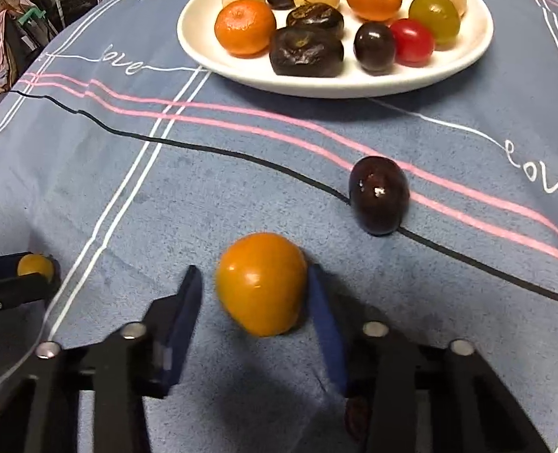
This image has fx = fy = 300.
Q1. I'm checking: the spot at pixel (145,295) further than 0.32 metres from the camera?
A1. No.

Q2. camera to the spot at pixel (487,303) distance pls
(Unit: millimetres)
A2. 113

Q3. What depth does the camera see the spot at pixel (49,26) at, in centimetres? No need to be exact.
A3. 112

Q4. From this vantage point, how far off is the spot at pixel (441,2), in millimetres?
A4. 139

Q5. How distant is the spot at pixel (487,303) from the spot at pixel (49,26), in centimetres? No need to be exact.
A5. 216

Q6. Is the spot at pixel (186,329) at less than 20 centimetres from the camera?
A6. Yes.

